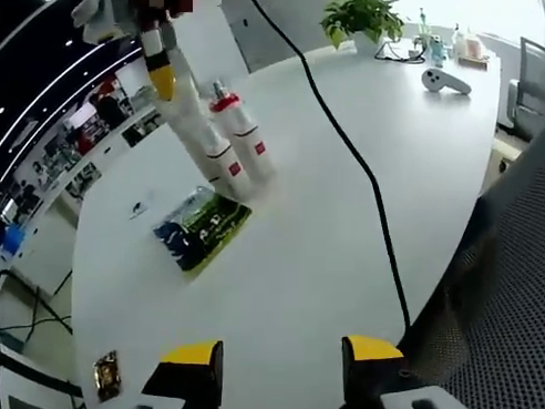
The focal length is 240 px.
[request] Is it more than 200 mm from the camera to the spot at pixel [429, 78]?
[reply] Yep.
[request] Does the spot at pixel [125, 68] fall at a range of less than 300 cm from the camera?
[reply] Nope.
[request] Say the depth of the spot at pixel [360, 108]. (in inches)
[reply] 17.2 in.
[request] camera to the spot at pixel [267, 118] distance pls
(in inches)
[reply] 21.0 in.
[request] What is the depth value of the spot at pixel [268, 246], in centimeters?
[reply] 25.6 cm.
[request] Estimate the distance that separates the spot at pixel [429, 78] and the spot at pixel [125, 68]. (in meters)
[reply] 6.703 m.
